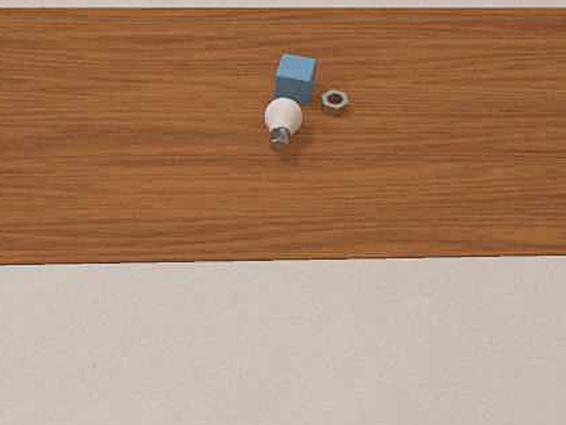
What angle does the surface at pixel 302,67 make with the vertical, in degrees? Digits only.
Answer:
90
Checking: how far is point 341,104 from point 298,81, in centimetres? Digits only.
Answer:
3.1
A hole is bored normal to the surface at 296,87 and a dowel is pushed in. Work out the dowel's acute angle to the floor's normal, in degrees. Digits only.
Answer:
90
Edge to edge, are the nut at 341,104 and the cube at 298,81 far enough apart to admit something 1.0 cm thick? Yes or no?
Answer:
no
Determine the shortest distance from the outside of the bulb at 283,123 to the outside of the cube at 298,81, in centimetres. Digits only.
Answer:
1.4
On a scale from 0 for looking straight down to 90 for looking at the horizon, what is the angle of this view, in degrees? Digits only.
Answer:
40
